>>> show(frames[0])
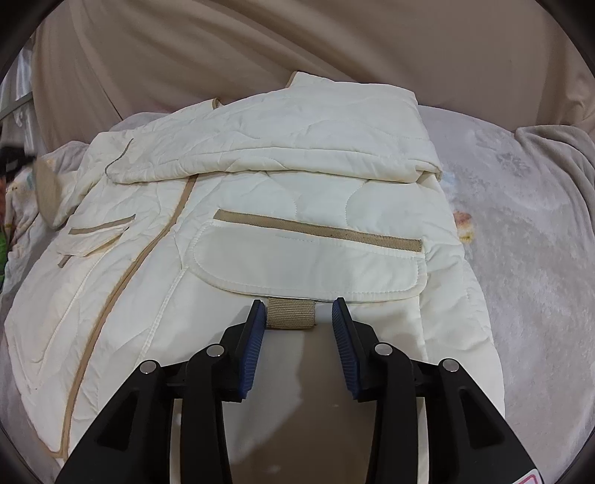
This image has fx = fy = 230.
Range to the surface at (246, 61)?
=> 11.6 inches
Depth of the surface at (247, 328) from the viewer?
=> 3.6 inches
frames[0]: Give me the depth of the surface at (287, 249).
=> 5.7 inches
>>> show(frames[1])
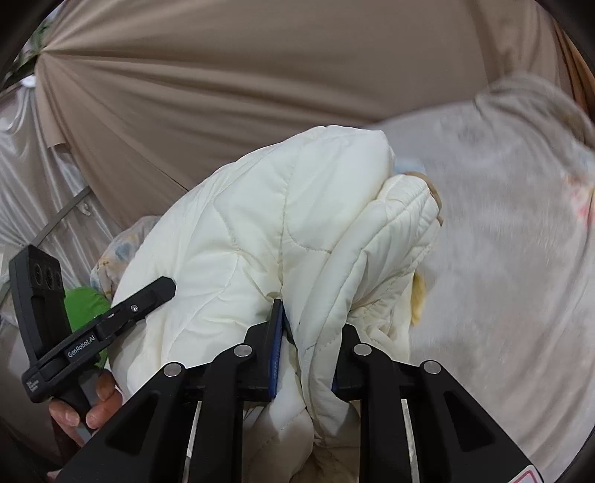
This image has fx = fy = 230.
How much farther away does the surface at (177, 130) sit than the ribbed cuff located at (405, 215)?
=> 16.5 inches
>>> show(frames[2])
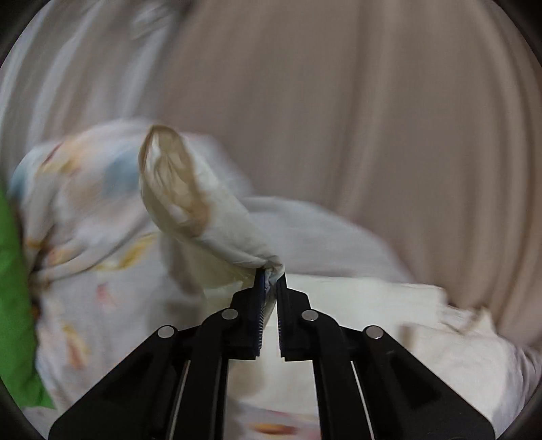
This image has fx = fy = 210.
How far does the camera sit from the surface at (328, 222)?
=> 13.0 inches
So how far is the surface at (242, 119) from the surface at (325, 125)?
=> 5.7 inches
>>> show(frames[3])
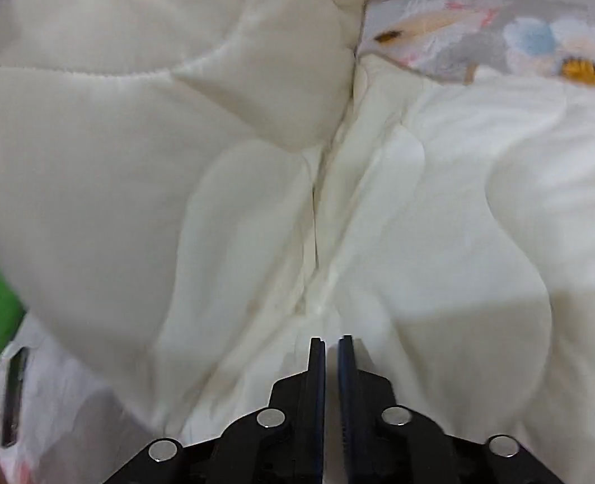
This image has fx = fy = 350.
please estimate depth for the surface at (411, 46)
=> 11.9 inches
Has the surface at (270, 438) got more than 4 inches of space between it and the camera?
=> no
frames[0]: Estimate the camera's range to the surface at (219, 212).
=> 7.4 inches
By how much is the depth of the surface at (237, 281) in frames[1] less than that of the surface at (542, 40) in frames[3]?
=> 3.6 inches
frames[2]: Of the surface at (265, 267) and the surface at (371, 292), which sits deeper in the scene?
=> the surface at (371, 292)
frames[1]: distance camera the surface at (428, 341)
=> 7.7 inches
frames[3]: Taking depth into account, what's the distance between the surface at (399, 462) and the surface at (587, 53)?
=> 13.5 inches
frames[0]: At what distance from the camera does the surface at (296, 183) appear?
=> 7.3 inches
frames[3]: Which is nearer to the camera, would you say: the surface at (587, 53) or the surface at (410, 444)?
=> the surface at (410, 444)
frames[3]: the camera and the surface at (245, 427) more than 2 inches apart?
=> yes
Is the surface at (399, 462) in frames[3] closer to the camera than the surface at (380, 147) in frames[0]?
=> yes
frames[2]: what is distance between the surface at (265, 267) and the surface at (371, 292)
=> 7.8 inches
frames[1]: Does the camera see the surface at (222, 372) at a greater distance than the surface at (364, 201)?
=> no
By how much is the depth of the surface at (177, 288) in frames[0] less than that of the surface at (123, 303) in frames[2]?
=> 2.2 inches
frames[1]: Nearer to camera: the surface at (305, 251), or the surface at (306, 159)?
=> the surface at (305, 251)
